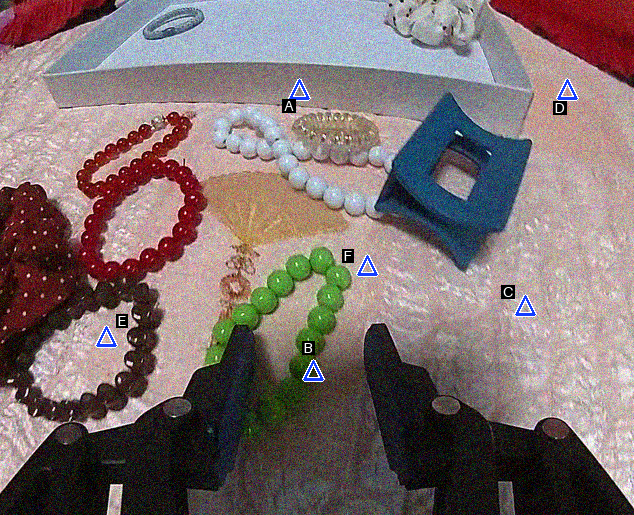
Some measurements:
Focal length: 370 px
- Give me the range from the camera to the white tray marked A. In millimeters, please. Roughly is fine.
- 192 mm.
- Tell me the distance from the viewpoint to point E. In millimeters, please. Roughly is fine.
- 128 mm.
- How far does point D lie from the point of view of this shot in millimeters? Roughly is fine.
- 225 mm.
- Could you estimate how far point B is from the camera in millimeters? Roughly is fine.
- 122 mm.
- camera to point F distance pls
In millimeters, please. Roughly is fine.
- 146 mm.
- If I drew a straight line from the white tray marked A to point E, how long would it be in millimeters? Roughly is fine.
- 159 mm.
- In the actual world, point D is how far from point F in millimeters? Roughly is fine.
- 240 mm.
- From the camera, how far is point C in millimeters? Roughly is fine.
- 133 mm.
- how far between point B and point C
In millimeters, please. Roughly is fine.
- 89 mm.
